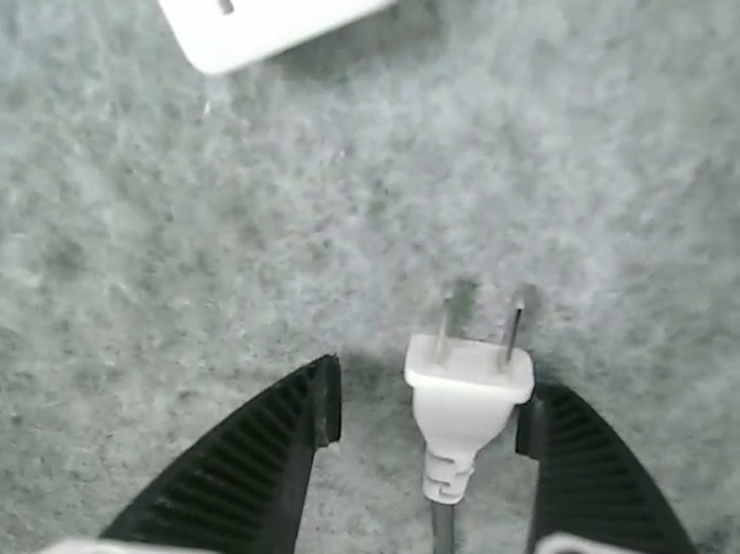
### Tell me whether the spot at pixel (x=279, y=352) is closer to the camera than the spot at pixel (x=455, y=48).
No.

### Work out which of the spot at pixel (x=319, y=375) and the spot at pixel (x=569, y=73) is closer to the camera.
The spot at pixel (x=569, y=73).

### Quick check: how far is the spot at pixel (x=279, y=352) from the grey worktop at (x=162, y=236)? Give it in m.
0.034 m.

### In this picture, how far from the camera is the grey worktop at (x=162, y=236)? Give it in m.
0.115 m.

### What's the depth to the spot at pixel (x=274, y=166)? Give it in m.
0.104 m.

